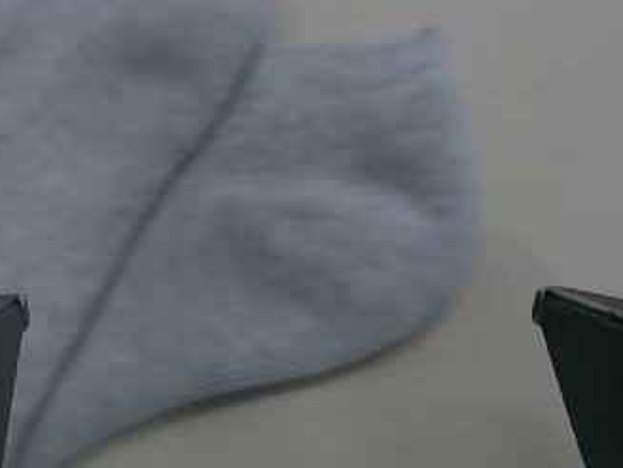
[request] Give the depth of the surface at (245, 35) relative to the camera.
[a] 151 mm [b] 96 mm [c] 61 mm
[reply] a
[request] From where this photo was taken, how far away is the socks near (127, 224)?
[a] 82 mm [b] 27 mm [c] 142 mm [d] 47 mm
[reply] c
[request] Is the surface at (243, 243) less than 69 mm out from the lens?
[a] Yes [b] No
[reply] b
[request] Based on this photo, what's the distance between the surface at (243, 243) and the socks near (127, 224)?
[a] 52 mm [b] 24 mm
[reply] b
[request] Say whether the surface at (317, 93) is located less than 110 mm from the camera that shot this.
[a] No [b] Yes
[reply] a
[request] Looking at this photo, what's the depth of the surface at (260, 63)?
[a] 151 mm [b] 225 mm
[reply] a
